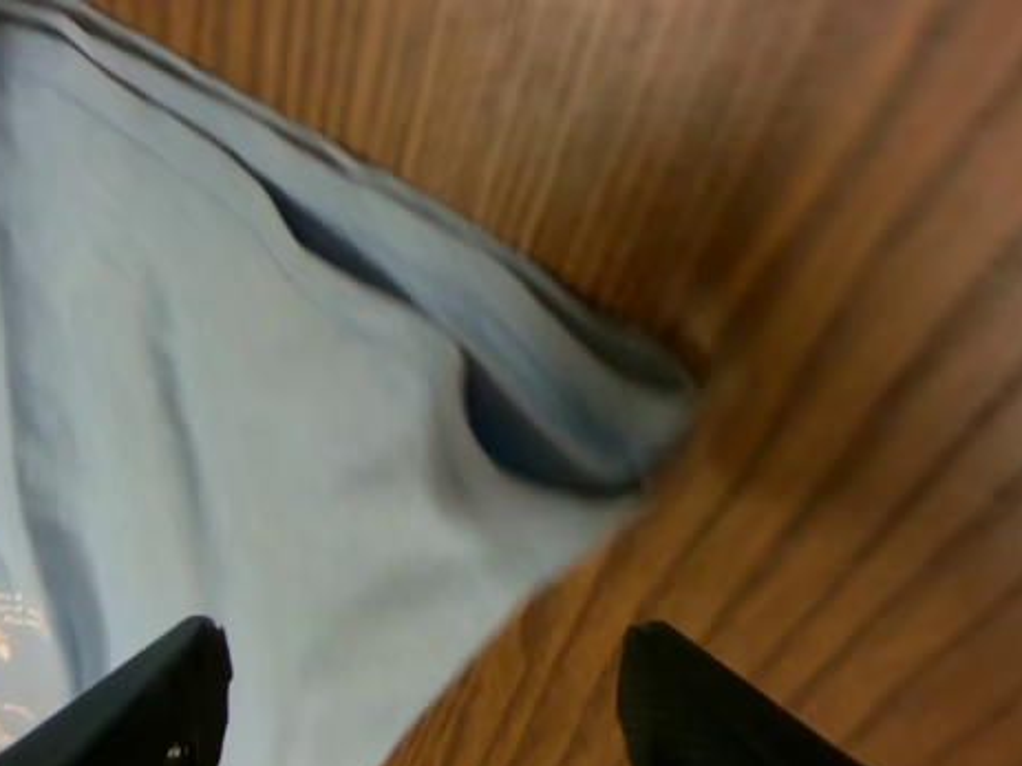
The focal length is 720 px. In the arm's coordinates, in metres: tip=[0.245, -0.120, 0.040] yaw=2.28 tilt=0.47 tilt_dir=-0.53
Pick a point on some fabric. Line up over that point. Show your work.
Fabric: pixel (151, 383)
Spot straight below the gripper: (543, 448)
Offset right in the picture: about -0.102 m
Offset up in the picture: about -0.014 m (as if seen from straight overhead; perspective puts the point's pixel above the landing spot)
Picture right, in the arm's axes = (cos(yaw), sin(yaw)) = (cos(2.28), sin(2.28)) = (-0.651, 0.759)
Picture up, in the arm's axes = (-sin(yaw), cos(yaw)) = (-0.759, -0.651)
Move = offset right * picture right + offset up * picture up = -0.102 * (-0.651, 0.759) + (-0.014) * (-0.759, -0.651) = (0.077, -0.068) m
Target = tip + move = (0.245, -0.120) + (0.077, -0.068) = (0.322, -0.188) m
Distance to move = sqrt(0.077^2 + (-0.068)^2) = 0.103 m
Lined up already (within 0.02 m)? 0.103 >= 0.02, so no
